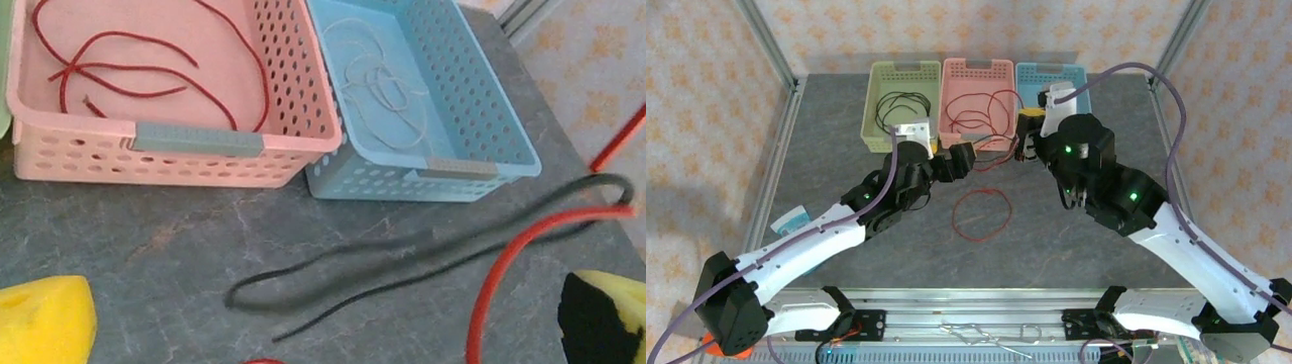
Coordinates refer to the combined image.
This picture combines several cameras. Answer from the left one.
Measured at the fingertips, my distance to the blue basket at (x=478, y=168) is 35 centimeters.
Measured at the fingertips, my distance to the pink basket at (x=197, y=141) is 22 centimeters.
